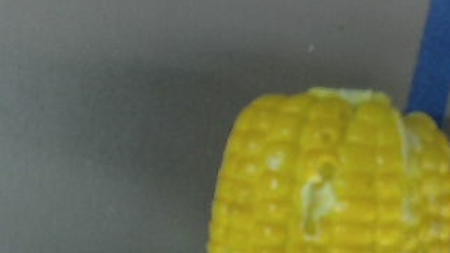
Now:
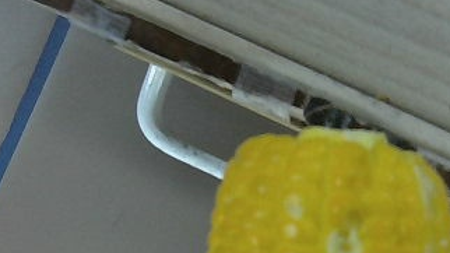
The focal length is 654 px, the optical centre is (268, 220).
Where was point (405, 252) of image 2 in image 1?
moved
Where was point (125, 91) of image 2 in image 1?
out of view
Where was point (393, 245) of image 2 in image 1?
moved
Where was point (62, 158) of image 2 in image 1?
out of view
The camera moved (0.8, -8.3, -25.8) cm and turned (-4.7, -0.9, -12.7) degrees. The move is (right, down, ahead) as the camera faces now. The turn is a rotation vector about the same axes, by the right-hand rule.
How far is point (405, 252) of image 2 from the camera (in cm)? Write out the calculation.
Match in image 1: it moved, so can't triangulate
Estimated depth ≈ 11.6 cm
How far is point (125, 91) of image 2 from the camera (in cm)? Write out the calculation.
Match in image 1: out of view, so can't triangulate
Estimated depth ≈ 39.6 cm
